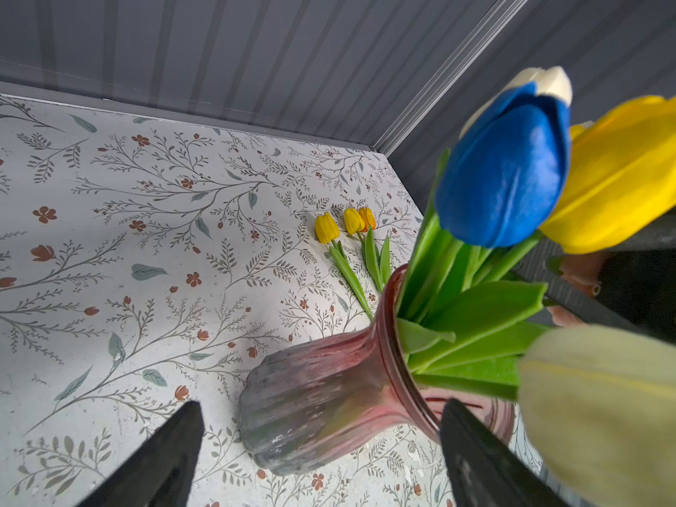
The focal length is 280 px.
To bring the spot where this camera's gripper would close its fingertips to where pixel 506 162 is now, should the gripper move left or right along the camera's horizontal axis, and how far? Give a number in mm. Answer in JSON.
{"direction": "right", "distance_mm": 49}

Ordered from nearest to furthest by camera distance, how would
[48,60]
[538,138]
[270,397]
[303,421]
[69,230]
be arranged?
[538,138] → [303,421] → [270,397] → [69,230] → [48,60]

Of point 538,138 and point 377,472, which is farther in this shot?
point 377,472

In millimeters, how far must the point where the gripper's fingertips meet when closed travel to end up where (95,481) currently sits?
223

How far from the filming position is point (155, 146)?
1.174 ft

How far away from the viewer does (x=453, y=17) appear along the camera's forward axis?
565 mm

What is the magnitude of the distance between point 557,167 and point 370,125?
2.295ft

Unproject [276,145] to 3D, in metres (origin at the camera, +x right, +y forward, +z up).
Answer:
(-0.114, 0.515, 0.185)

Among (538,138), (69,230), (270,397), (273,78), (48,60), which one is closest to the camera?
(538,138)

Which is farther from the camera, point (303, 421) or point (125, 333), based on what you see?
point (125, 333)

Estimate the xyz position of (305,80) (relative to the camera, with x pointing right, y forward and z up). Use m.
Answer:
(-0.059, 0.500, 0.286)

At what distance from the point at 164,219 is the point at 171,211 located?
0.01m

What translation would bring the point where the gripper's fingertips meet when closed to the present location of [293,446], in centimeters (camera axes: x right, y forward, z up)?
(-2.8, 11.8, -8.6)

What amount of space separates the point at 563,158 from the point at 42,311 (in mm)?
340

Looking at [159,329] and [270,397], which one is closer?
[270,397]

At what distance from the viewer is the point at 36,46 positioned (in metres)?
0.28

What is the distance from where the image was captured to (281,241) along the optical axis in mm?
410

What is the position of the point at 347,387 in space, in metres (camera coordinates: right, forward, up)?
(0.006, 0.185, -0.081)

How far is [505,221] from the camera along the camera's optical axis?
8.2cm

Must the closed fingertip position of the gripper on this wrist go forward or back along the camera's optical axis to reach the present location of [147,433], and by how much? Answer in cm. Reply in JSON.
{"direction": "forward", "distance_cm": 12.9}

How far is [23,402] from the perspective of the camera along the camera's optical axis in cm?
19.0

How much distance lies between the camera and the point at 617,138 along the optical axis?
8.3cm

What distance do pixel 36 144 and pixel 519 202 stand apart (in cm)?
42.0

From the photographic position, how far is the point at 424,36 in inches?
22.30

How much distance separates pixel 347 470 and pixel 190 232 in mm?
310

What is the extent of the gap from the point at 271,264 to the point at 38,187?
9.73 inches

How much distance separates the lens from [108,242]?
0.27m
